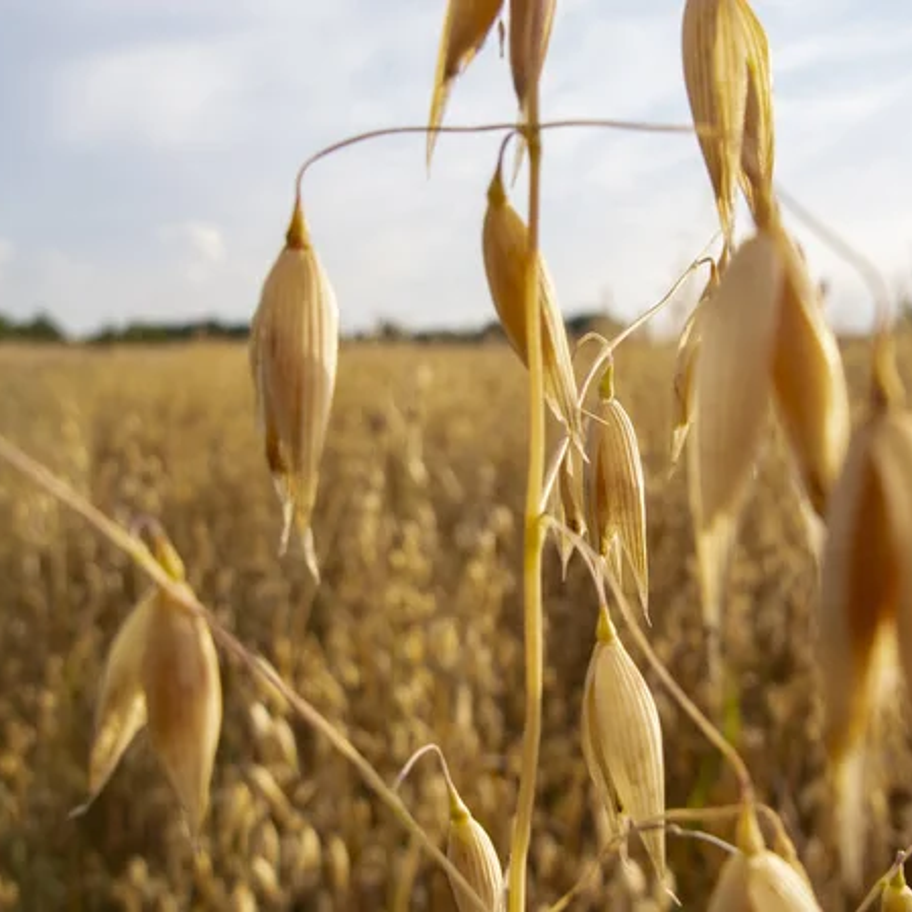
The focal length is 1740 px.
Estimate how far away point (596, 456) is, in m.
0.13
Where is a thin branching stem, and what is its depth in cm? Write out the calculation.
Position in the image: (480, 131)
Endpoints: (301, 163), (691, 126)
Apparent size = sqrt((691 - 301)^2 + (163 - 126)^2) = 392 px
Real size ≈ 2.5 cm
Distance = focal length * real size / apparent size = 1740 * 2.5 / 392 = 11.1 cm
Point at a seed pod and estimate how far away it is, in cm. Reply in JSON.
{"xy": [902, 606], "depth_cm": 8.4}
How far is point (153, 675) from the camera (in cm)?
12.7
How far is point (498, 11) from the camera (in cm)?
11.0
